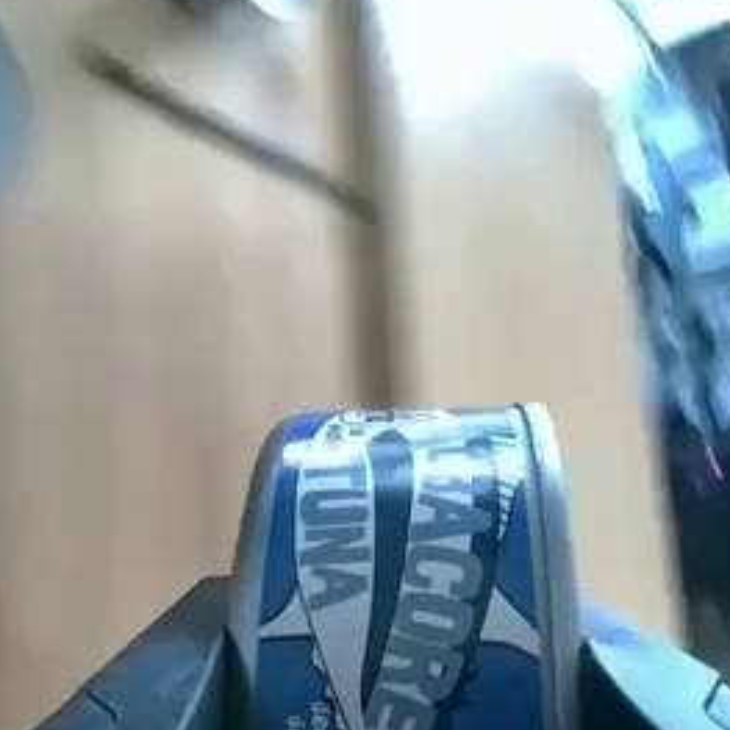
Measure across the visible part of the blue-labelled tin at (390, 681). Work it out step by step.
Real span ≈ 3.0 cm
Edges: (245, 681), (575, 681)
Span in pixels = 575 - 245 = 330 px
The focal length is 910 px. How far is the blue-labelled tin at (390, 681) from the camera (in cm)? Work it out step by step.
Distance from the camera = focal length · real span / span in pixels = 910 · 3.0 / 330 = 8.3 cm
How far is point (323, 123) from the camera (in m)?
0.51
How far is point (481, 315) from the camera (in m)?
0.60
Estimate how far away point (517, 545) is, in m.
0.09
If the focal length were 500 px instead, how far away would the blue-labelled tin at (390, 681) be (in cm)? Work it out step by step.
Distance from the camera = focal length · real span / span in pixels = 500 · 3.0 / 330 = 4.5 cm
